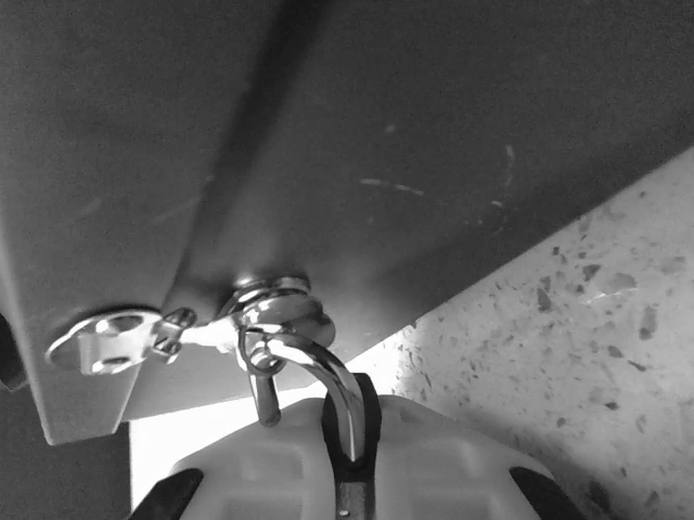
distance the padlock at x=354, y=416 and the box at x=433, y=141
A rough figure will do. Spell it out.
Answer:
five centimetres
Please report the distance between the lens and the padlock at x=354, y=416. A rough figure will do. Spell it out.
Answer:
seven centimetres
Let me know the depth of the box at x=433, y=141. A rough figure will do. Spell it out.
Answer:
four centimetres
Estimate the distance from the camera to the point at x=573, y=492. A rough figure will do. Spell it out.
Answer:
seven centimetres
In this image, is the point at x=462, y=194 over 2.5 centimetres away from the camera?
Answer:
yes
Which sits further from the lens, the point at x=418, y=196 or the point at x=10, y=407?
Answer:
the point at x=10, y=407
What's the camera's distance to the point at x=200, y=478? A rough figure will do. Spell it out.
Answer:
six centimetres
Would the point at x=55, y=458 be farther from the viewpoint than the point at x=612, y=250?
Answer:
yes
